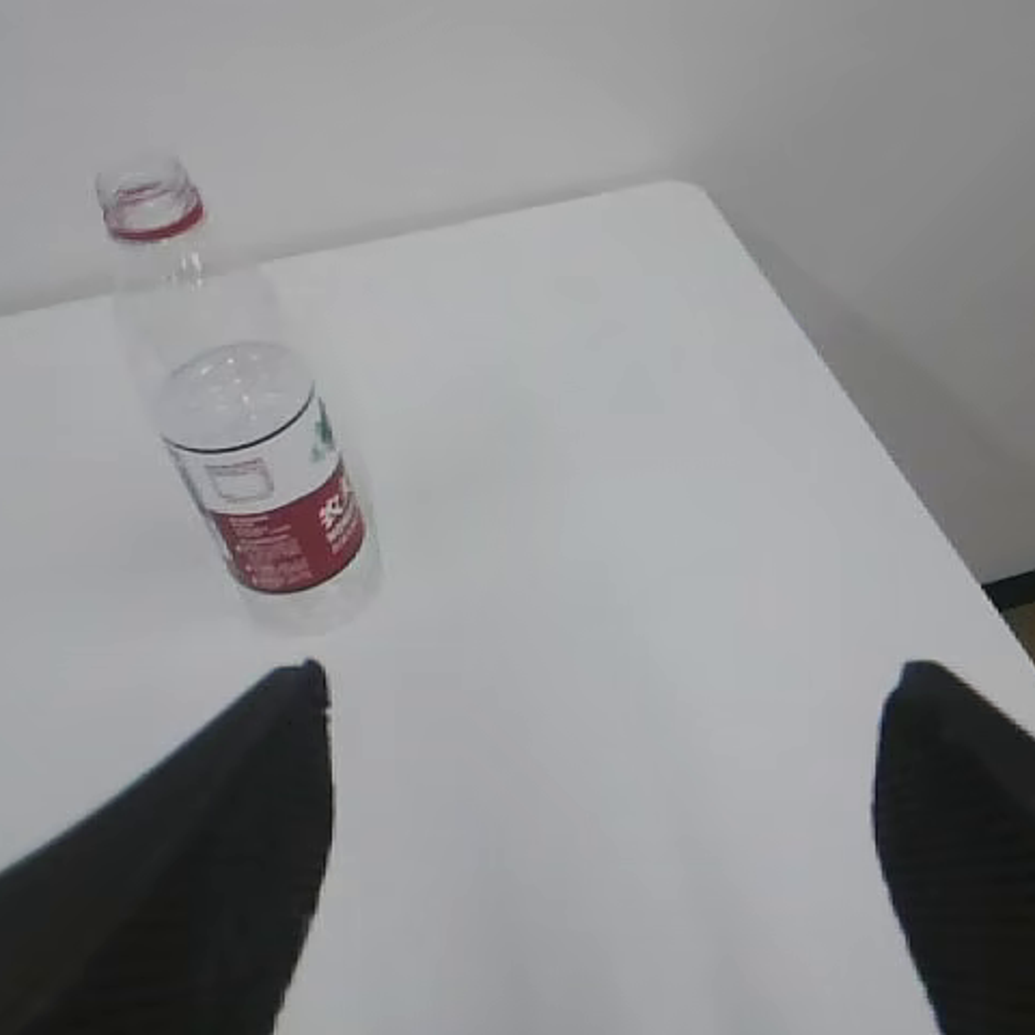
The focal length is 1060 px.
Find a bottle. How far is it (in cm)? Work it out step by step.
Pixel: (236, 404)
Opposite edges: (155, 427), (301, 361)
Size in pixels = √((301 − 155)² + (427 − 361)²) = 160 px
True size ≈ 5.8 cm
Depth = focal length × true size / size in pixels = 1060 × 5.8 / 160 = 38.4 cm
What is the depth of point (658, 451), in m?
0.56
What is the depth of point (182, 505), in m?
0.55
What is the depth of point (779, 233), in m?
0.80
